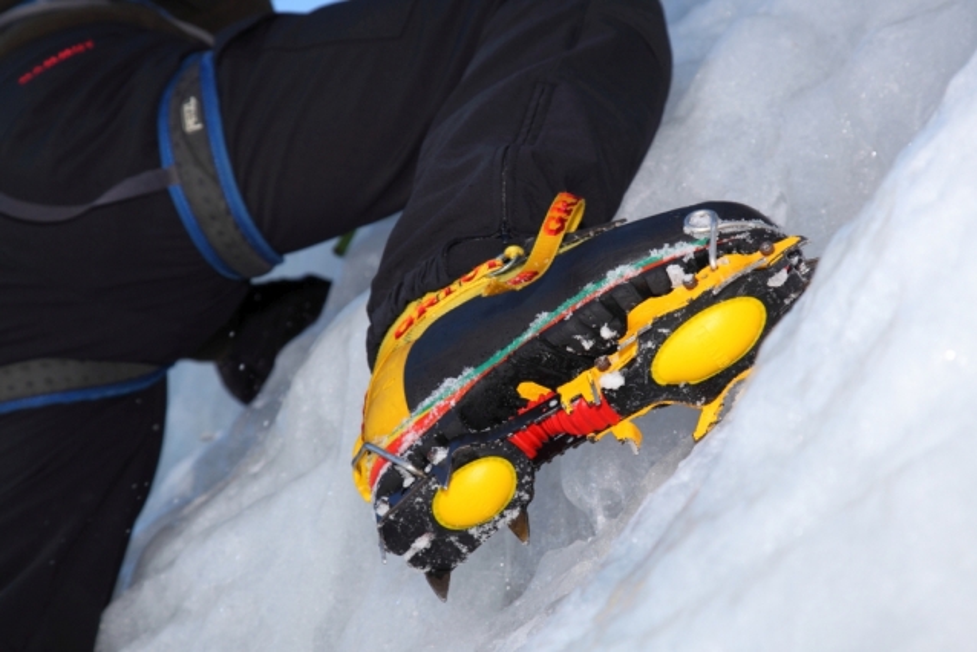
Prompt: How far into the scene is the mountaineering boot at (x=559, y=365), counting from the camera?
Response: Approx. 89.6 cm.

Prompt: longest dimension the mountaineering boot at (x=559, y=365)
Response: Approx. 29.0 cm.

